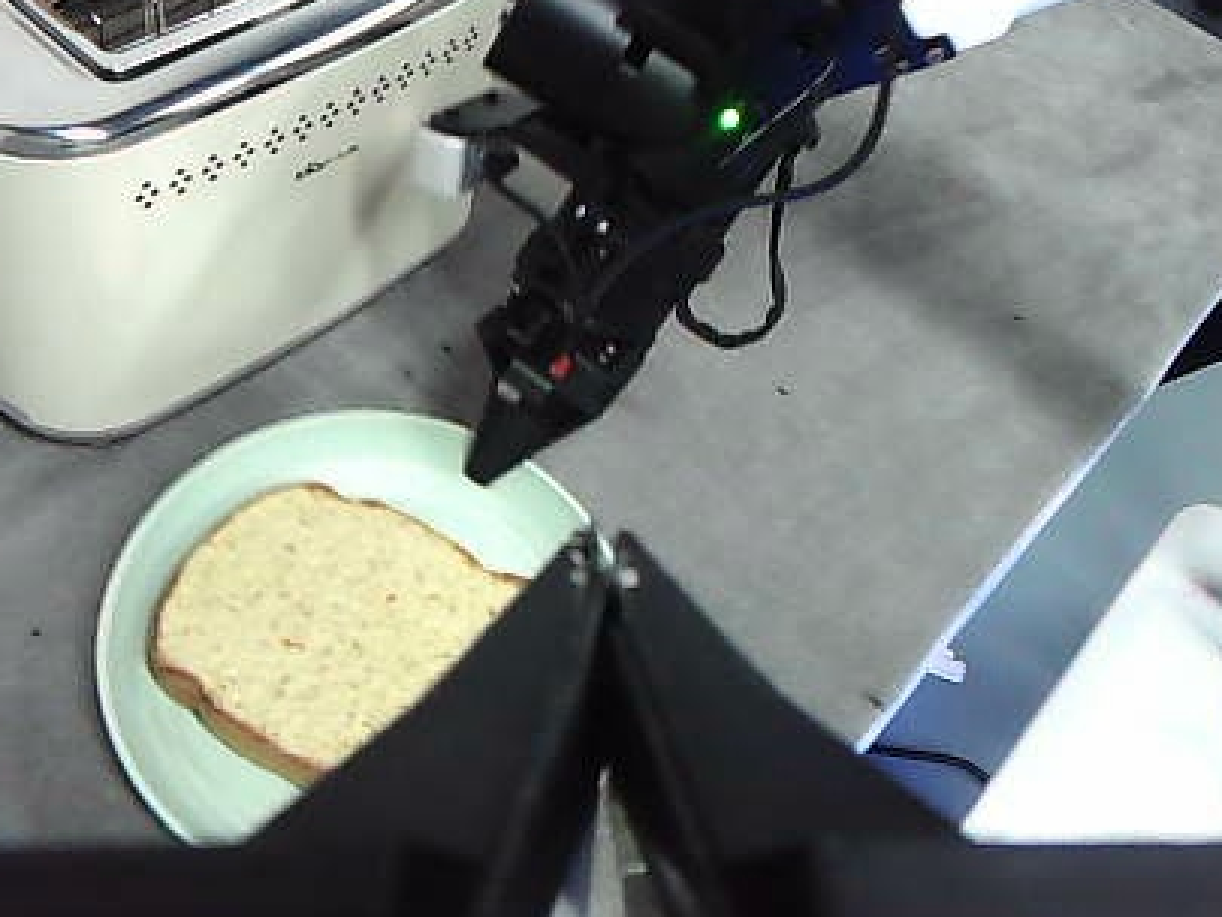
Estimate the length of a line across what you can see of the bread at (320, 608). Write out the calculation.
Actual span ≈ 11.0 cm
Endpoints: (212, 727), (406, 516)
Span in pixels = √((406 − 212)² + (727 − 516)²) = 287 px
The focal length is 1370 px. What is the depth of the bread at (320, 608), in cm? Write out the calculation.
Distance from the camera = focal length × actual span ÷ span in pixels = 1370 × 11.0 ÷ 287 = 52.5 cm
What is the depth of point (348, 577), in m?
0.538
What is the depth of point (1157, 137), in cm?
86.1
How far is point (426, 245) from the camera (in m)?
0.659
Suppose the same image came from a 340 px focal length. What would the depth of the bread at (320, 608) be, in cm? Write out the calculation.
Distance from the camera = focal length × actual span ÷ span in pixels = 340 × 11.0 ÷ 287 = 13.0 cm
